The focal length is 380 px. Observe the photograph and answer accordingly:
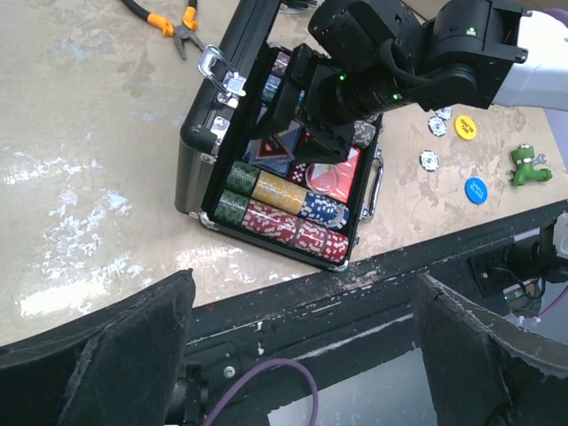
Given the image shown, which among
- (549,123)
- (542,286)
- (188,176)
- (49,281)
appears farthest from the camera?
(549,123)

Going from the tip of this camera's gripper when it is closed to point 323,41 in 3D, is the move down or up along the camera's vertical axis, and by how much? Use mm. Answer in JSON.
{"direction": "up", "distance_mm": 172}

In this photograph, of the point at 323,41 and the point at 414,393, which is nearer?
the point at 323,41

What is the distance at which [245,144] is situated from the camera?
1.714ft

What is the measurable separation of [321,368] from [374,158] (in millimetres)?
320

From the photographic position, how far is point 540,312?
2.088ft

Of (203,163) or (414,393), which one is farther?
(414,393)

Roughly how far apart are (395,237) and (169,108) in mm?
382

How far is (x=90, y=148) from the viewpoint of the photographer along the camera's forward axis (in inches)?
19.39

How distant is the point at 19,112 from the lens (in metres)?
0.48

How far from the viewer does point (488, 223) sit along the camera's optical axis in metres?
0.67

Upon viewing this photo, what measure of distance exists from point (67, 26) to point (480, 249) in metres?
0.71

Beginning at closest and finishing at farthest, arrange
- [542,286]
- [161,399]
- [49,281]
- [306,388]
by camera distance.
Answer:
[161,399], [49,281], [306,388], [542,286]

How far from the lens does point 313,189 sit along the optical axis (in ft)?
1.77

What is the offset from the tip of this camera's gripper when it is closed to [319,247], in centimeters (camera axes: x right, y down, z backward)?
(4.1, 2.0, -35.7)

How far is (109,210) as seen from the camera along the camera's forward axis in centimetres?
48.2

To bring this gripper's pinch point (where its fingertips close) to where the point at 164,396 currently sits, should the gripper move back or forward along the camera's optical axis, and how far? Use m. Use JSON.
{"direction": "back", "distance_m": 0.026}

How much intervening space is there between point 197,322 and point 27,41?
1.329ft

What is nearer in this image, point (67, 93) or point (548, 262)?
point (67, 93)

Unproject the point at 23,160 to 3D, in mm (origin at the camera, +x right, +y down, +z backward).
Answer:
(-297, -61, -469)

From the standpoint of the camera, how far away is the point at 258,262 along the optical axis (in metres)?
0.52

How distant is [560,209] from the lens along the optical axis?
74.3 cm

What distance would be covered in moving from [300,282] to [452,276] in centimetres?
26.7

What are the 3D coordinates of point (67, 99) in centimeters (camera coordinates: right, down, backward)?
(-26.6, -14.0, -49.9)

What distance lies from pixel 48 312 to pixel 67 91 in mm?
267

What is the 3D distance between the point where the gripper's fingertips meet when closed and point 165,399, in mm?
61

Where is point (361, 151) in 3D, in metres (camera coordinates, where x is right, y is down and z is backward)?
(0.121, -0.096, -0.584)
